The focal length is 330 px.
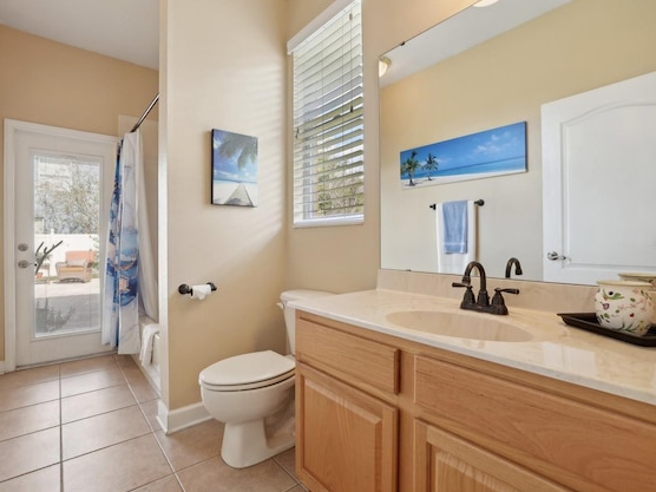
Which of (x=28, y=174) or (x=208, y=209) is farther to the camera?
(x=28, y=174)

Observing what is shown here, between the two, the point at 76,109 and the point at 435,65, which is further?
the point at 76,109

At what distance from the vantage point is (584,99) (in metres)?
1.08

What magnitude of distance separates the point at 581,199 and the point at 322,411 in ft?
3.77

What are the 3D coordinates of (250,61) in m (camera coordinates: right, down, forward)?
(-0.51, -1.21, 2.11)

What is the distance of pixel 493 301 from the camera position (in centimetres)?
119

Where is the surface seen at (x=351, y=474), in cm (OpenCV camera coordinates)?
(8, 78, 111)

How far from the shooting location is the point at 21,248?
2.62 metres

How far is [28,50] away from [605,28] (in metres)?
3.86

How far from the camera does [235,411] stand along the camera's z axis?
4.91 ft

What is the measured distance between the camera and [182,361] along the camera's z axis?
6.06 ft

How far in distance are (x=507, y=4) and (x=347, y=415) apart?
5.43ft

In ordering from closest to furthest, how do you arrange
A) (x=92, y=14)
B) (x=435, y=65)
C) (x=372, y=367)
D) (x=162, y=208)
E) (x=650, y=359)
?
(x=650, y=359) → (x=372, y=367) → (x=435, y=65) → (x=162, y=208) → (x=92, y=14)

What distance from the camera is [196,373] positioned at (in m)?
1.90

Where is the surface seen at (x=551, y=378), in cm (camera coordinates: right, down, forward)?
(45, 27, 68)

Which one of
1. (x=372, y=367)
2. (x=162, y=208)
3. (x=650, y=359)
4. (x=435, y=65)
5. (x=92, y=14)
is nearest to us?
(x=650, y=359)

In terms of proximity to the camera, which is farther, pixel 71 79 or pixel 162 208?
pixel 71 79

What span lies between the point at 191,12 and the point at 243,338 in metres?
1.98

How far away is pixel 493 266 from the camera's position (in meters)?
1.32

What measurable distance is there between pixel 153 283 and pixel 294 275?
4.09 feet

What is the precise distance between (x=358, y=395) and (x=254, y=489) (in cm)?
79

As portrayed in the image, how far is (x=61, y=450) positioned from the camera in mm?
1631

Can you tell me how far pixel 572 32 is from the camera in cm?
112
